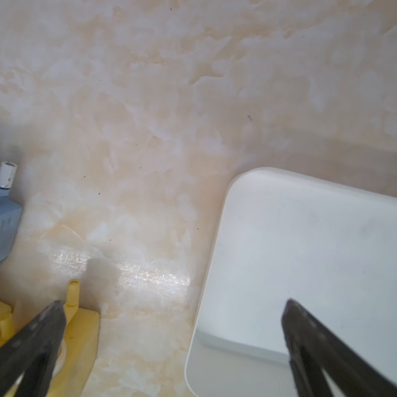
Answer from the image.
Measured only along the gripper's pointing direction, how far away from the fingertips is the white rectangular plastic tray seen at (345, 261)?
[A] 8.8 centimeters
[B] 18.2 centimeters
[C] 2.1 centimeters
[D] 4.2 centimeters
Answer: A
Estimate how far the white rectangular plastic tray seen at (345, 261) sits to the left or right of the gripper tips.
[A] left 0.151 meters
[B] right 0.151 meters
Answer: B
